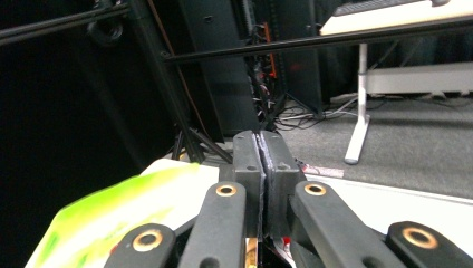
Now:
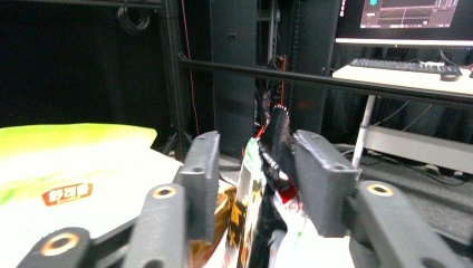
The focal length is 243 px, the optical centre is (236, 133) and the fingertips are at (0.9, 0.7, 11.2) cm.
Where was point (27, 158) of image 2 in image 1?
[90, 225]
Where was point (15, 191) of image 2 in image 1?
[87, 256]
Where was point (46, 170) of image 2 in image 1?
[108, 229]
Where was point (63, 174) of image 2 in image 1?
[124, 227]
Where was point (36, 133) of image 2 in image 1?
[93, 203]
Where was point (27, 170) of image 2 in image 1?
[92, 235]
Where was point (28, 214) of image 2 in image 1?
out of view
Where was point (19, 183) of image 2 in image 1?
[88, 248]
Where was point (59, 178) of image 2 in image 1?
[121, 232]
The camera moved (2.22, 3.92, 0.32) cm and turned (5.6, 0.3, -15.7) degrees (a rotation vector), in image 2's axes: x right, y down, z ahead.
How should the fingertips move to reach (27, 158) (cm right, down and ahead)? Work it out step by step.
Same point in image 1: (90, 225)
Lens distortion: small
Corrected for the turn = (90, 225) rotated by (-5.6, -0.3, 15.7) degrees = (60, 208)
Parallax in y = 208 - 158 = 50 px
Pixels from centre = 208 - 133 = 75 px
Depth = (focal length * move down - pixels from centre * move ahead) / parallax = (243 * 3.92 - 75 * 0.32) / 50 = (952.56 - 24) / 50 = 928.56 / 50 = 18.6 cm
Right of the camera = (x - centre x) * depth / focal length = (27 - 236) * 18.6 / 243 = -16.0 cm
Down from the camera = (y - centre y) * depth / focal length = (158 - 133) * 18.6 / 243 = 1.9 cm
Offset = (right, down, depth) - fingertips = (-16.0, 1.9, 18.6) - (0.9, 0.7, 11.2) = (-16.9, 1.2, 7.4) cm
Between the fingers? no
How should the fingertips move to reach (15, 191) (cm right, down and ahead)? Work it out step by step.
Same point in image 1: (87, 256)
Lens distortion: small
Corrected for the turn = (87, 256) rotated by (-5.6, -0.3, 15.7) degrees = (46, 239)
Parallax in y = 239 - 191 = 48 px
Pixels from centre = 239 - 133 = 106 px
Depth = (focal length * move down - pixels from centre * move ahead) / parallax = (243 * 3.92 - 106 * 0.32) / 48 = (952.56 - 33.92) / 48 = 918.64 / 48 = 19.1 cm
Right of the camera = (x - centre x) * depth / focal length = (15 - 236) * 19.1 / 243 = -17.4 cm
Down from the camera = (y - centre y) * depth / focal length = (191 - 133) * 19.1 / 243 = 4.6 cm
Offset = (right, down, depth) - fingertips = (-17.4, 4.6, 19.1) - (0.9, 0.7, 11.2) = (-18.3, 3.9, 7.9) cm
Between the fingers? no
